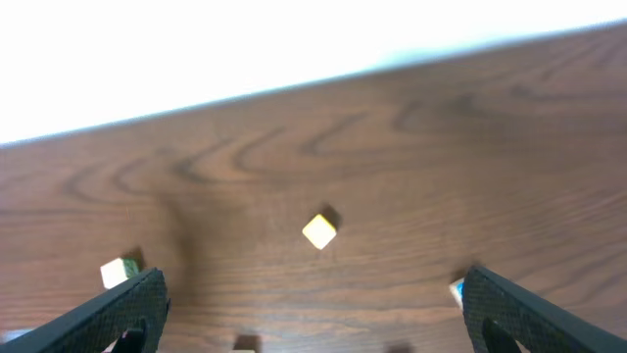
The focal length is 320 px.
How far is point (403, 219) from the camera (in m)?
0.414
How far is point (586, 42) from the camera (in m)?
0.446
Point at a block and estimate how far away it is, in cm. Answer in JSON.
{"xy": [318, 230], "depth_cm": 39.7}
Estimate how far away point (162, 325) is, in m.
0.093
